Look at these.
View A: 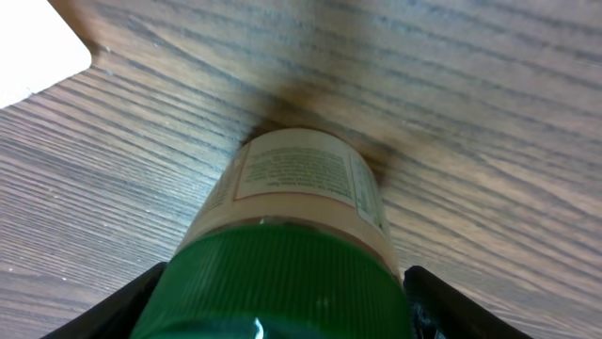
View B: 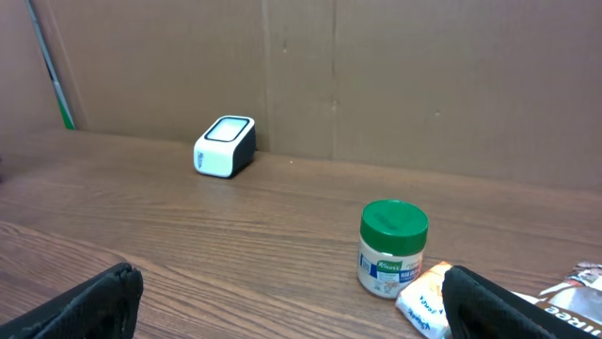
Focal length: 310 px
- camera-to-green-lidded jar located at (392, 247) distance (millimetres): 288
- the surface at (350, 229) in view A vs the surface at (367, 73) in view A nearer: surface at (350, 229) in view A
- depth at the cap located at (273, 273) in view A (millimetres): 58
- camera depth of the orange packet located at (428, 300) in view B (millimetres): 281
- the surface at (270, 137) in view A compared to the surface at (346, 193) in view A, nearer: surface at (346, 193) in view A
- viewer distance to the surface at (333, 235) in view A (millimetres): 68
